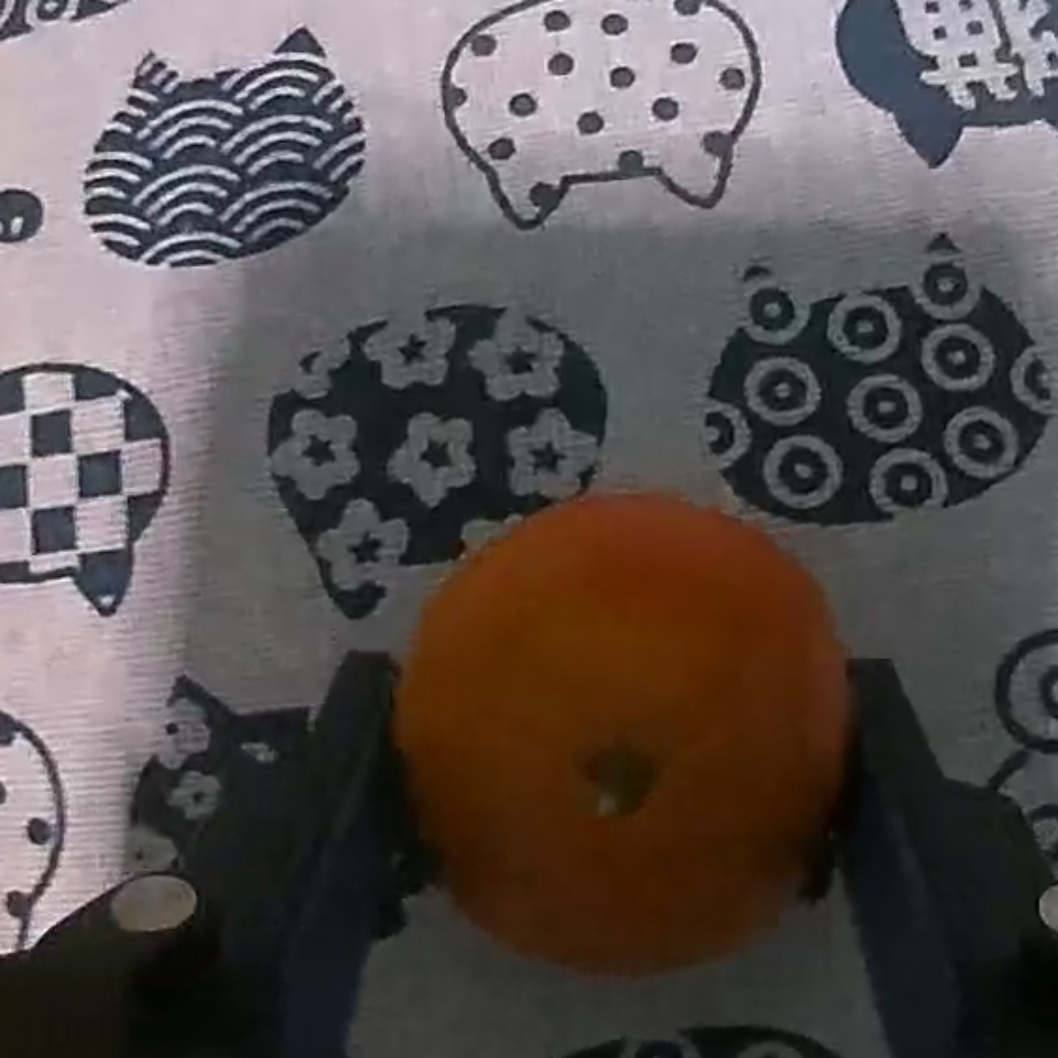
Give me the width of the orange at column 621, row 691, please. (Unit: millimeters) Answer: Roughly 41 millimeters.
